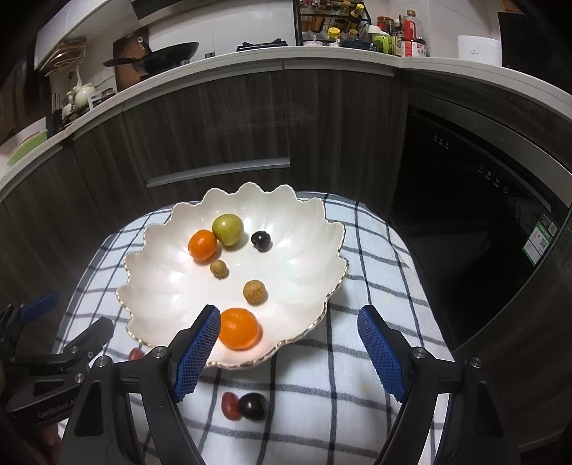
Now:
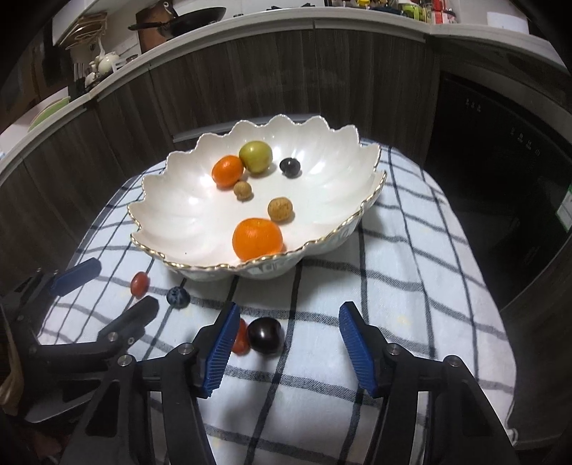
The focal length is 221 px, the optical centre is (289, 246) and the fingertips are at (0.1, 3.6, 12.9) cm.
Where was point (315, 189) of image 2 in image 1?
[285, 264]
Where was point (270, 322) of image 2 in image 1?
[255, 397]
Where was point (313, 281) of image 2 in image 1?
[287, 357]
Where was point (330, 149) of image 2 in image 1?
[297, 222]
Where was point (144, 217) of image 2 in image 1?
[132, 302]
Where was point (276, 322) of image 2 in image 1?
[260, 396]
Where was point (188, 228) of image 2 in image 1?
[172, 306]
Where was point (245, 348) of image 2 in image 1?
[238, 416]
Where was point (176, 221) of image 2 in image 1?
[160, 299]
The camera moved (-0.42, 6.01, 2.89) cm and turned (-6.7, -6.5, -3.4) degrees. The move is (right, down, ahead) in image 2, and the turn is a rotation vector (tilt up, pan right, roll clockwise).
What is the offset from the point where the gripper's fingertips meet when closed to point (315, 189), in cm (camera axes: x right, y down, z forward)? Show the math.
Match in image 1: (285, 264)
Lens distortion: small
Without the rotation = (285, 264) rotated by (6.7, 6.5, 3.4) degrees = (310, 239)
Parallax in y = 239 - 189 = 50 px
Pixels from centre = 239 - 246 = -7 px
Depth = (focal length × move down - pixels from centre × move ahead) / parallax = (221 × 6.01 - (-7) × 2.89) / 50 = (1328.21 - (-20.23)) / 50 = 1348.44 / 50 = 27.0 cm
Right of the camera ≈ 3.3 cm
Down from the camera ≈ -7.2 cm
Offset = (right, down, depth) - fingertips = (3.3, -7.2, 27.0) - (0.1, 3.6, 12.9) = (3.2, -10.8, 14.1) cm
Would closing now pinch that exact spot? no
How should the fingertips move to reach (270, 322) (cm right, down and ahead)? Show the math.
Match in image 1: (255, 397)
Lens distortion: too large to triangulate
Depth by eye ≈ 15.1 cm
Right of the camera ≈ -1.3 cm
Down from the camera ≈ 5.4 cm
Offset = (right, down, depth) - fingertips = (-1.3, 5.4, 15.1) - (0.1, 3.6, 12.9) = (-1.4, 1.8, 2.2) cm
Would closing now pinch that exact spot? no
